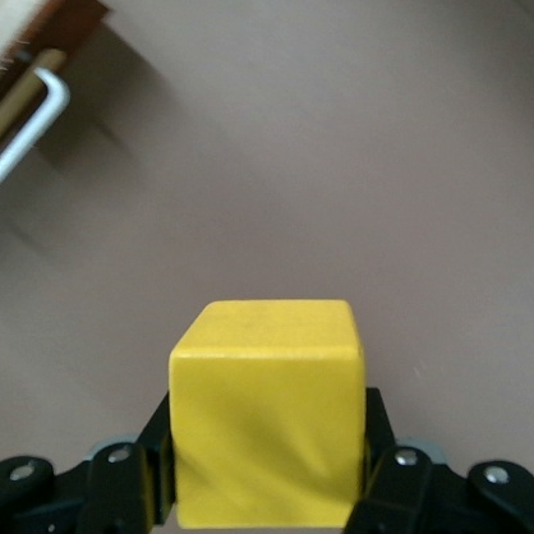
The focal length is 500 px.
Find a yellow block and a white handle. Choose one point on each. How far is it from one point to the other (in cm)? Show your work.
Yellow block: at (266, 373), depth ≈ 12.3 cm
White handle: at (56, 99), depth ≈ 44.3 cm
Gap across the image ≈ 26.9 cm
Depth gap = 44.3 - 12.3 = 32.0 cm
Total distance = √(gap across the image² + depth gap²) = √(26.9² + 32.0²) = 41.8 cm
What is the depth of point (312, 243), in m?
0.60
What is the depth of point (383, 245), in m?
0.60
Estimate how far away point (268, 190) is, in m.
0.59
